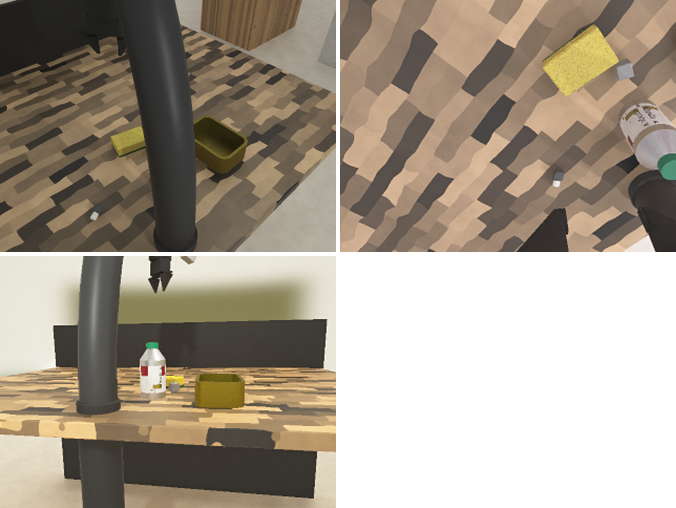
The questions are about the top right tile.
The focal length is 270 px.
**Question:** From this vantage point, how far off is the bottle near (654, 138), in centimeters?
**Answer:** 31.8cm

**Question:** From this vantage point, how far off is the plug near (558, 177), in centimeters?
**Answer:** 47.3cm

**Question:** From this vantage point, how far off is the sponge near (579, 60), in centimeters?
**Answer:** 34.9cm

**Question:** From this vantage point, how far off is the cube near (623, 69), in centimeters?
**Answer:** 35.7cm

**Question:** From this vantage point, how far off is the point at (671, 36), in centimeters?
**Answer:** 34.7cm

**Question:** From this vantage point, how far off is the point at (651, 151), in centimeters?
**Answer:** 31.8cm

